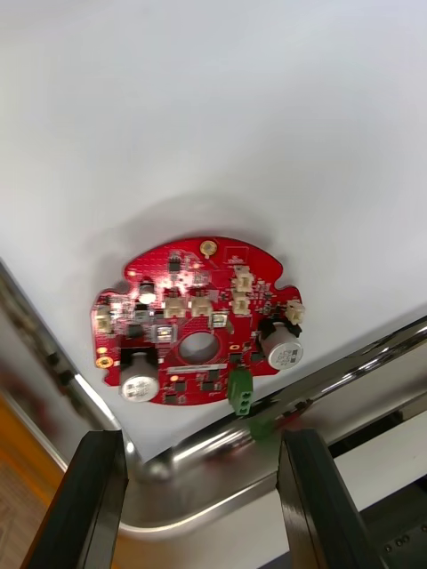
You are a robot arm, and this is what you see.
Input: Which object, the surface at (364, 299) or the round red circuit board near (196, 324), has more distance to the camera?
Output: the surface at (364, 299)
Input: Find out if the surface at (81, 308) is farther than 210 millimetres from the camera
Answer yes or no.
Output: no
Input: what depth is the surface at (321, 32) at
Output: 134 millimetres
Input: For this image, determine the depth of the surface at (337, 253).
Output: 165 millimetres
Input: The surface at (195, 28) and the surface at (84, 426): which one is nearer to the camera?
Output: the surface at (195, 28)
